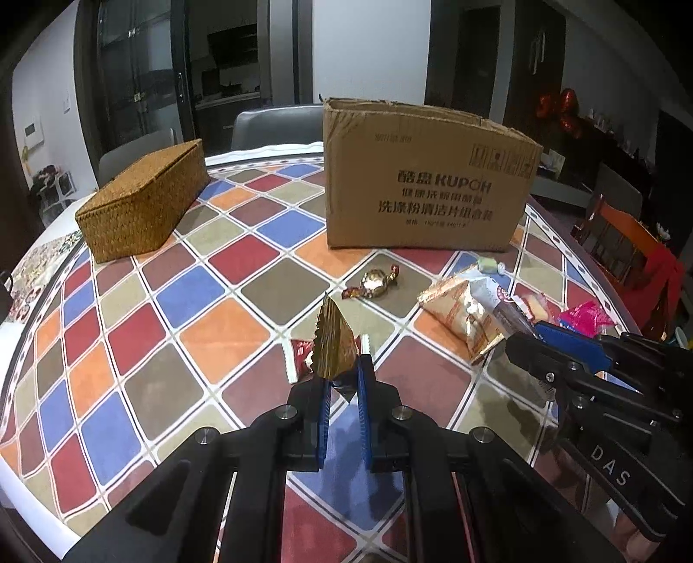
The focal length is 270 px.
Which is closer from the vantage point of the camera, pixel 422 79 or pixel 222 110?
pixel 422 79

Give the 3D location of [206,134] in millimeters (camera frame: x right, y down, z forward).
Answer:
(-1708, -2009, 2570)

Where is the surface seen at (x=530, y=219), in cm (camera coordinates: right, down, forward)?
(32.8, -13.2, 37.0)

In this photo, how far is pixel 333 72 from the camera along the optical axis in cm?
96.0

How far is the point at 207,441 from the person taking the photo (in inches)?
2.41

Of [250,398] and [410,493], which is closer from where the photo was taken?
[410,493]

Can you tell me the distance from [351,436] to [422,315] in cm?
12.0

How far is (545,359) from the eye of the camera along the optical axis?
96 mm

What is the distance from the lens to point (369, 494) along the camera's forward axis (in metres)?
0.130

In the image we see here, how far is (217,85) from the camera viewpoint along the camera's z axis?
2.375 metres

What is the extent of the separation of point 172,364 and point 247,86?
11.878 ft

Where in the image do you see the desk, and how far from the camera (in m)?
(243,243), 0.300 m

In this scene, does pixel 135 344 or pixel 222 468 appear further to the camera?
pixel 135 344

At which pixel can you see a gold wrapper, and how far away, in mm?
(334,347), 93 mm

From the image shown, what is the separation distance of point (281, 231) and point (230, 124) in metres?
3.263

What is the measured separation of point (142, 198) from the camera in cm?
24.7

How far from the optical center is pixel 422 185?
230 mm

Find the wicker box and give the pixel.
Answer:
(145, 204)

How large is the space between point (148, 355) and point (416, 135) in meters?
0.306

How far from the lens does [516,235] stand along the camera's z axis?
0.329 meters
